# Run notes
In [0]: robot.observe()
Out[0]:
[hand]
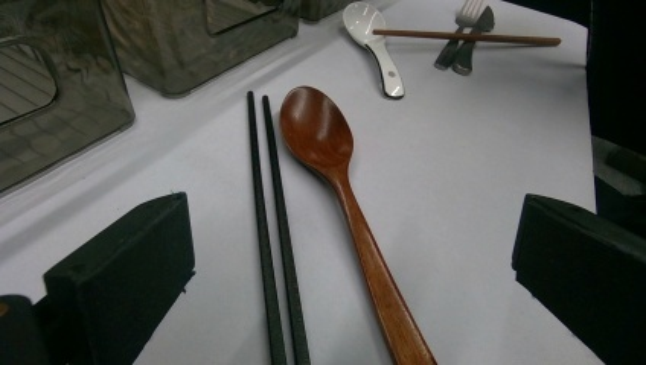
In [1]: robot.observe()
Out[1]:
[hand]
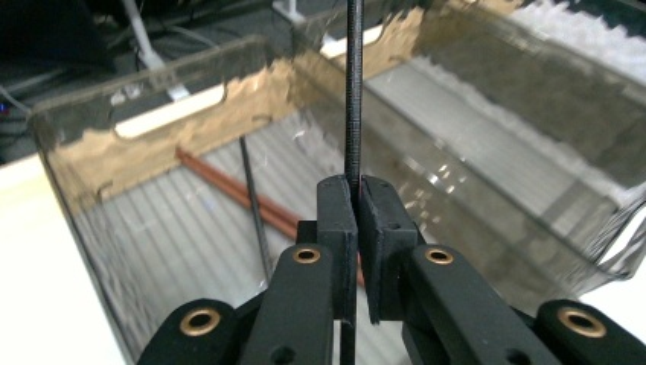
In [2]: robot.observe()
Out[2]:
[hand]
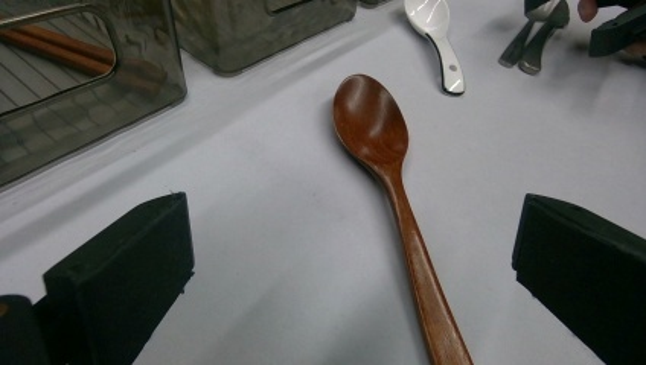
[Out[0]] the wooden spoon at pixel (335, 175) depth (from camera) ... 6.8 in
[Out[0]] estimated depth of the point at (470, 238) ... 6.7 in
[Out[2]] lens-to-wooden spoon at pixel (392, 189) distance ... 6.2 in
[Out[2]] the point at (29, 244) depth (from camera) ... 5.0 in
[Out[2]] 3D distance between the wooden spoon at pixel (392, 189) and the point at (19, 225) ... 6.1 in
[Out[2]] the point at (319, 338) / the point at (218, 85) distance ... 6.2 in
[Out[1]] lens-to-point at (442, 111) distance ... 12.7 in
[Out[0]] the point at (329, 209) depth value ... 6.7 in
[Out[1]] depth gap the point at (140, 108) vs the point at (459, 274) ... 6.3 in
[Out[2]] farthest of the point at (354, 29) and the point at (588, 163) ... The point at (354, 29)
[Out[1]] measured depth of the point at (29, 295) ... 8.0 in
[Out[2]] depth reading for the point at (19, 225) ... 5.1 in
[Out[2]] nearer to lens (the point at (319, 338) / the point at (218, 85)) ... The point at (319, 338)
